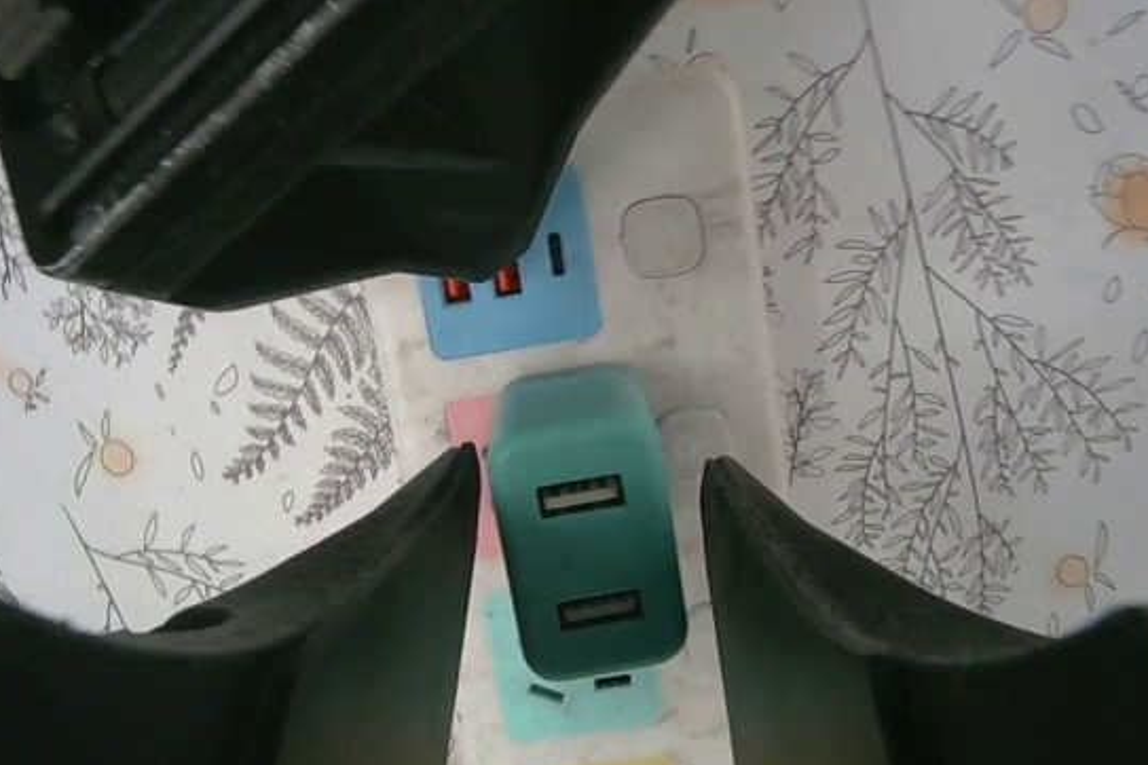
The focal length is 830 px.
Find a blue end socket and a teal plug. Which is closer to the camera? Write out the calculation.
Blue end socket: at (540, 303), depth ≈ 16.2 cm
Teal plug: at (578, 472), depth ≈ 11.9 cm
Compare the depths: 11.9 < 16.2
Closer: teal plug
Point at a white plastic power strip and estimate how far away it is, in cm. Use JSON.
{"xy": [658, 157], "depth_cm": 15.8}
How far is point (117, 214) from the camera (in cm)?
6.9
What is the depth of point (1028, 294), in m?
0.19
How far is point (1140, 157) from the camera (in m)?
0.19
